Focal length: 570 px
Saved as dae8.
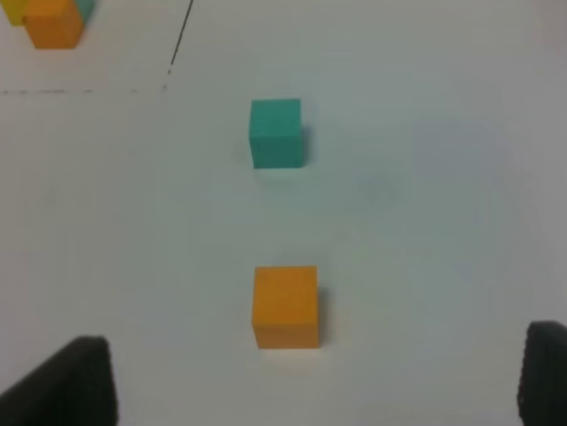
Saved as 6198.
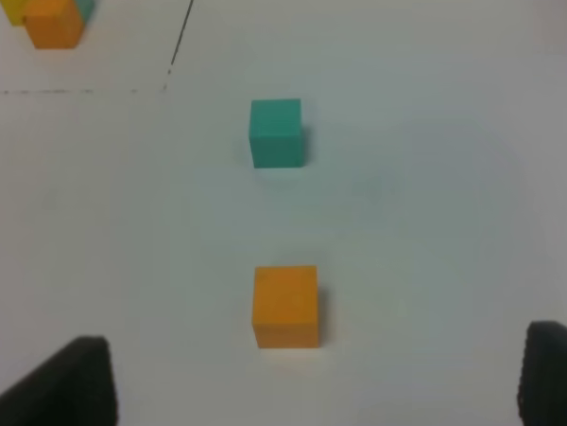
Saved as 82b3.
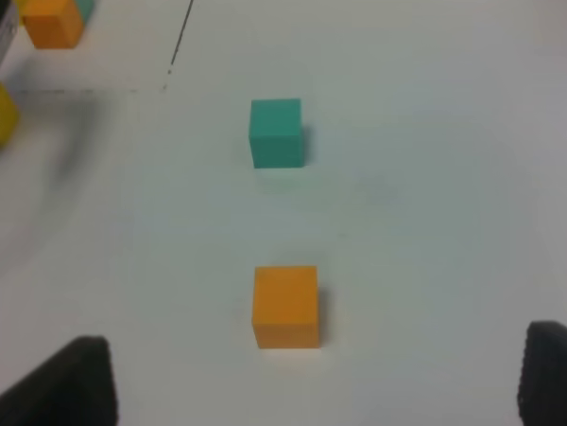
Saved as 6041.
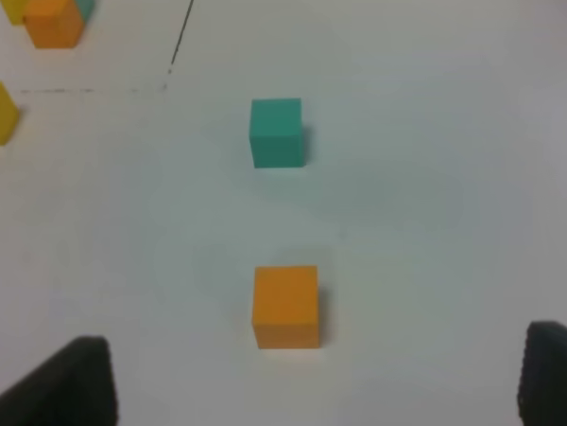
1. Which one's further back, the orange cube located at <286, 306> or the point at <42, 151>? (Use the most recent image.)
the point at <42, 151>
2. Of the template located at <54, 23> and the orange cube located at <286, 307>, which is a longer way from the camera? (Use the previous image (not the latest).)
the template
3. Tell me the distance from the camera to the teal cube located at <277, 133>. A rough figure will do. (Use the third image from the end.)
44 cm
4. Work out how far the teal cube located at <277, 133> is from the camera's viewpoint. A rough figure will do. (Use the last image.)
44 cm
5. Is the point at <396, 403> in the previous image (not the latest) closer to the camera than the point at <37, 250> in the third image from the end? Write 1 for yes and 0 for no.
1
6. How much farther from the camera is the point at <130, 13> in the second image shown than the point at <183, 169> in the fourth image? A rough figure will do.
15 cm
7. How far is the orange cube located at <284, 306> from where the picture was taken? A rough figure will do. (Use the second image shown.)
35 cm
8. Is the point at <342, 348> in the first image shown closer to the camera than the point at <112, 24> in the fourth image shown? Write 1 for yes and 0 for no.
1
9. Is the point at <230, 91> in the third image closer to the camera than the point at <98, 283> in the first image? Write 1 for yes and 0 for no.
0
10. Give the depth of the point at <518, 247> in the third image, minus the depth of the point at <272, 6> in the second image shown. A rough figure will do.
-21 cm
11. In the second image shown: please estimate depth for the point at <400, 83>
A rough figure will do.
53 cm
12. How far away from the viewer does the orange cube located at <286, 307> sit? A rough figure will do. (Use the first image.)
35 cm
